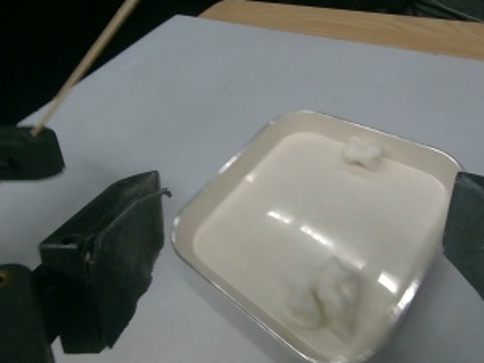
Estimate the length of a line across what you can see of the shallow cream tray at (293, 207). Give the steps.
Real span ≈ 14.8 cm
Opposite edges: (253, 317), (385, 134)
Span in pixels = √((385 - 253)² + (317 - 134)²) = 226 px
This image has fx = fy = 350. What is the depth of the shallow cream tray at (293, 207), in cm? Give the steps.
Depth = focal length · real span / span in pixels = 350 · 14.8 / 226 = 22.9 cm
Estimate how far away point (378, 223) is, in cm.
21.5
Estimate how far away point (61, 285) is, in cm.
6.1
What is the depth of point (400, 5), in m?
1.490
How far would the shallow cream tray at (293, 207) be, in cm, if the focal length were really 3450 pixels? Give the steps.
Depth = focal length · real span / span in pixels = 3450 · 14.8 / 226 = 225.9 cm
